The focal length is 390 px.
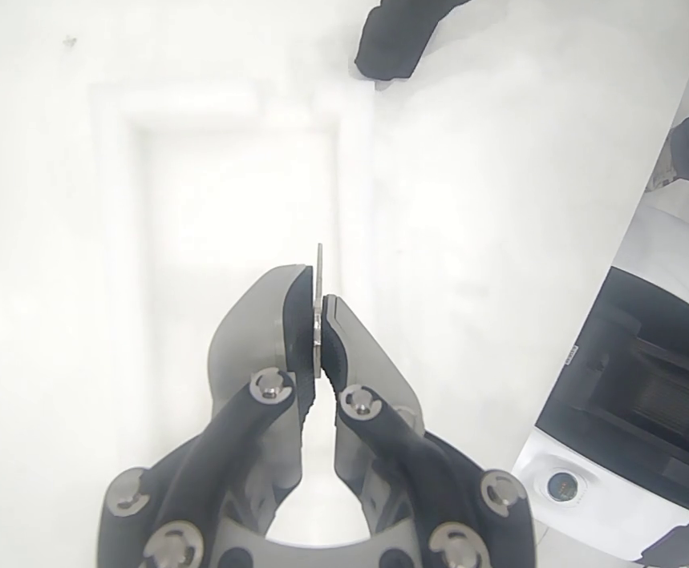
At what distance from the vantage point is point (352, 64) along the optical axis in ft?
0.882

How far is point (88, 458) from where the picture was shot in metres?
0.251

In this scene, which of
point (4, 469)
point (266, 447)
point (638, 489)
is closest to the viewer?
point (266, 447)

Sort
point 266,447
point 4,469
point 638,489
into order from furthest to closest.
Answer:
point 638,489
point 4,469
point 266,447

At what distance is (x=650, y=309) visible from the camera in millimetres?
681

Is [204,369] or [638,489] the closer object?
[204,369]

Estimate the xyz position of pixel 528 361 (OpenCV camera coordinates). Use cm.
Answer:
(13.9, 5.9, 29.4)

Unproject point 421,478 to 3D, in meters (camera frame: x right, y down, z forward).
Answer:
(0.015, 0.038, 0.074)

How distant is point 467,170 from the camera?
284 millimetres

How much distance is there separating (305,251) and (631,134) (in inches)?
10.40

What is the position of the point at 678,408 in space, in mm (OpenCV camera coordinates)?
(579, 214, 657)

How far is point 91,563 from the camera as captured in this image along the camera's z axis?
9.97 inches

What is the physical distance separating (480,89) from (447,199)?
0.082 m

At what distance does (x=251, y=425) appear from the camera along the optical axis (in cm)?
8.3

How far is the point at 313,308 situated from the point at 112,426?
217 mm

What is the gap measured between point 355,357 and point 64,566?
1.043 feet

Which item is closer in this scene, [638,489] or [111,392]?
[111,392]

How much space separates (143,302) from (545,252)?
11.48 inches

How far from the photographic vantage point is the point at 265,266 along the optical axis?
26.2 centimetres

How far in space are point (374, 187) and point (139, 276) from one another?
0.174 m

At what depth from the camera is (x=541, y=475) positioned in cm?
61.9

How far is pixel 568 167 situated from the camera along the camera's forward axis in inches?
11.56
